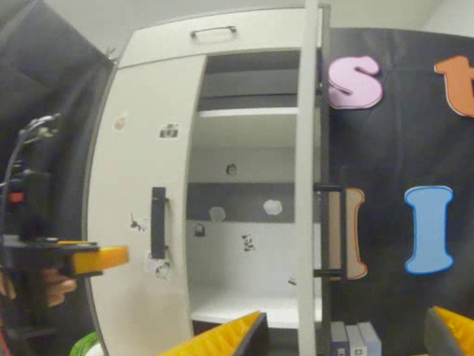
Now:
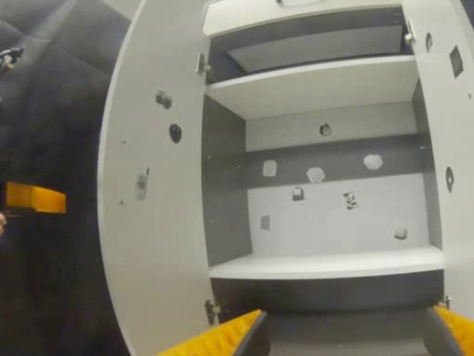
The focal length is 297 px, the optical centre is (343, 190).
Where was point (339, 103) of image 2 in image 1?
[244, 145]
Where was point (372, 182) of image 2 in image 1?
[271, 227]
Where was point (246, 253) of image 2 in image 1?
hidden
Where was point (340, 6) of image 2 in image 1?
[251, 46]
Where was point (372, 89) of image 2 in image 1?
[274, 136]
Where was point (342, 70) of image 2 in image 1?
[235, 118]
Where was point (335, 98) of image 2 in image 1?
[239, 140]
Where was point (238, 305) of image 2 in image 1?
hidden
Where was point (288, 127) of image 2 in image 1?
[197, 163]
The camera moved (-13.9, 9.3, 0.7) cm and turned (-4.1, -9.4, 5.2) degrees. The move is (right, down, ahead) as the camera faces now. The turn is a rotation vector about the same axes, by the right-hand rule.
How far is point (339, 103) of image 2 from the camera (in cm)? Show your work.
Match in image 1: (244, 145)
Lens distortion: too large to triangulate
Depth ≈ 76.8 cm
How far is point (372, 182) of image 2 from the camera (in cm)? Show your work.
Match in image 1: (271, 227)
Lens distortion: too large to triangulate
Depth ≈ 80.9 cm
